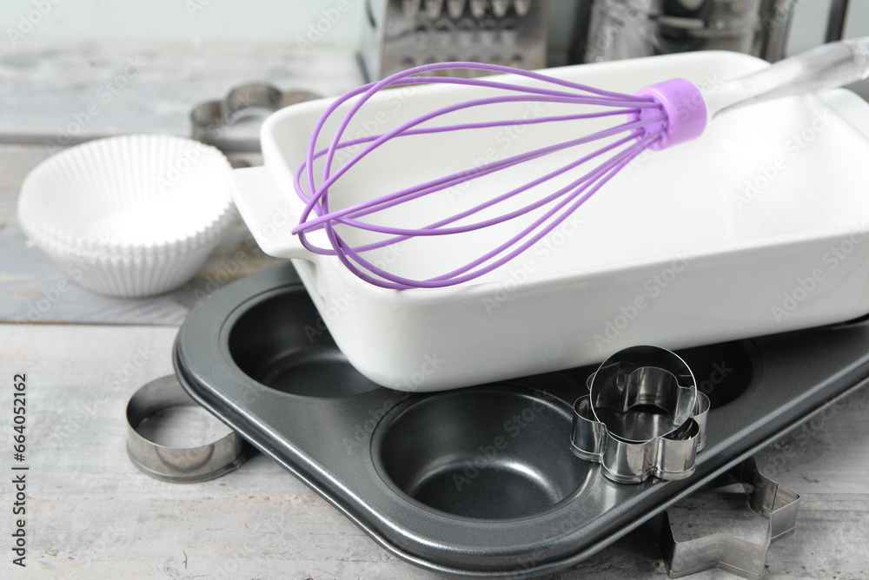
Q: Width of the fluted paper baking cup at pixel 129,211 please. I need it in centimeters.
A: It's about 8.1 centimeters across.
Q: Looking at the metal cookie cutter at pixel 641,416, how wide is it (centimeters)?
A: I'd say 4.2 centimeters.
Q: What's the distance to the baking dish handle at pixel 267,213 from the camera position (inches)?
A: It's about 16.1 inches away.
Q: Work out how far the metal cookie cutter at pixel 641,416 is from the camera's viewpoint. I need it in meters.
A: That's 0.412 meters.
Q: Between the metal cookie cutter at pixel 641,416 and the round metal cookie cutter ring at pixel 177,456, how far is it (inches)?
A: Close to 5.7 inches.
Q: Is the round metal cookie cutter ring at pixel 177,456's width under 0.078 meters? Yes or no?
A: Yes.
